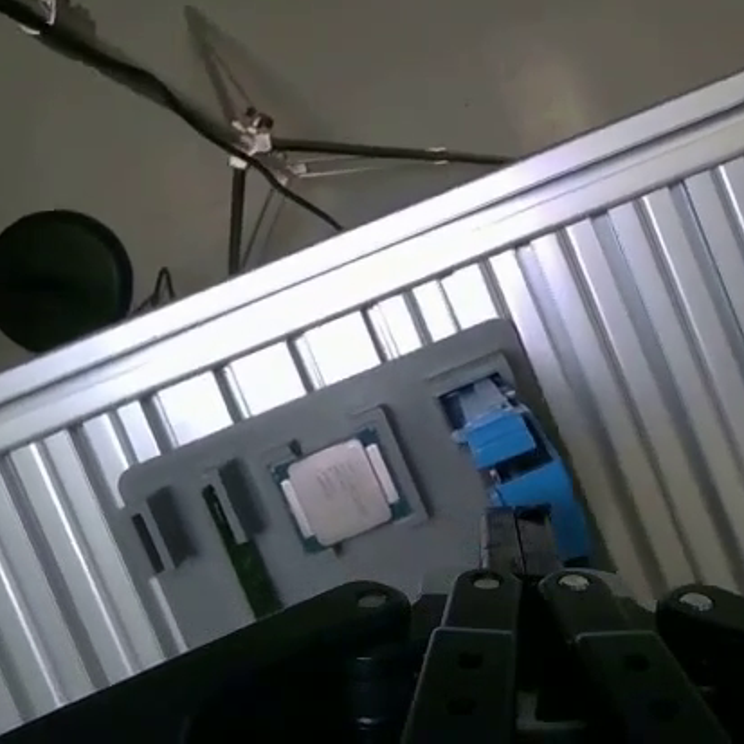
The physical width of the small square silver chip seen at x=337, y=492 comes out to 5 centimetres.
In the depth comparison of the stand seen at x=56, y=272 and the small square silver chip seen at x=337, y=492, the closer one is the small square silver chip.
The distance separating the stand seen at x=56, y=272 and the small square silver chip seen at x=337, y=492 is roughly 105 centimetres.
